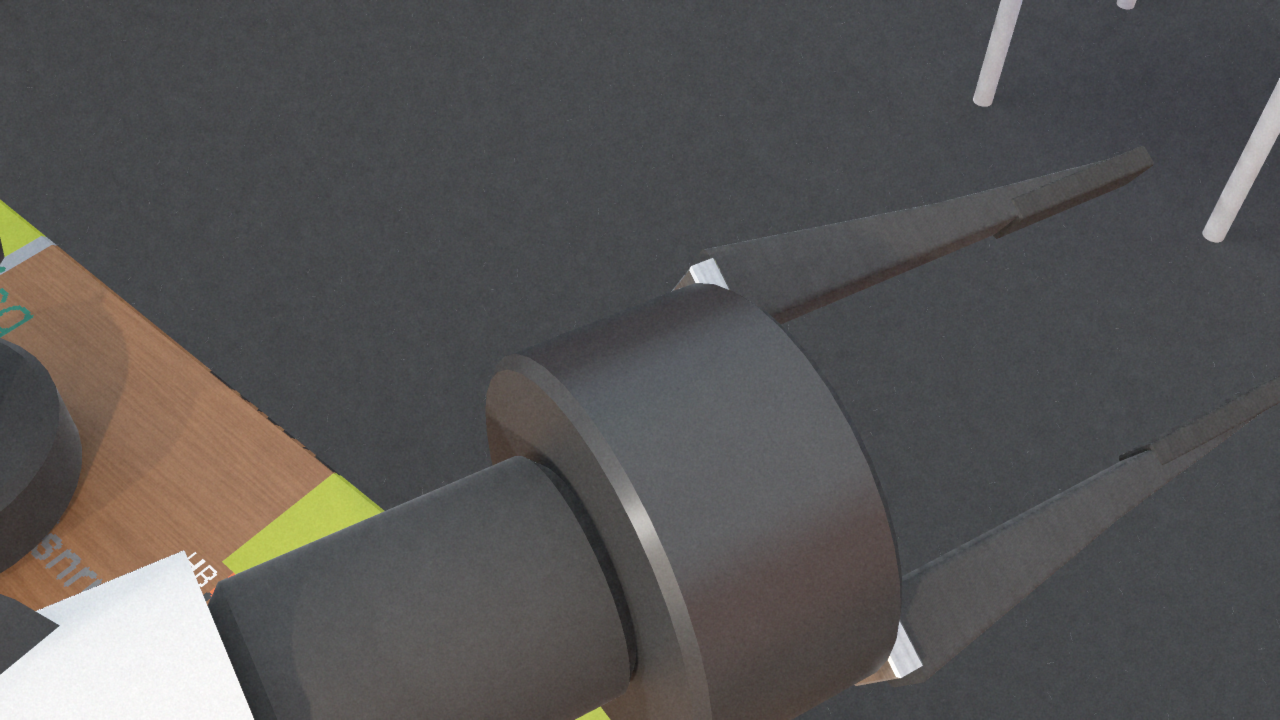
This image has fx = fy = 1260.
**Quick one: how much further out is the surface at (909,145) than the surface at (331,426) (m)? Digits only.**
0.35

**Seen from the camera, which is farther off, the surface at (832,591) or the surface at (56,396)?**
surface at (56,396)

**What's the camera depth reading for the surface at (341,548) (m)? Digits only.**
0.21

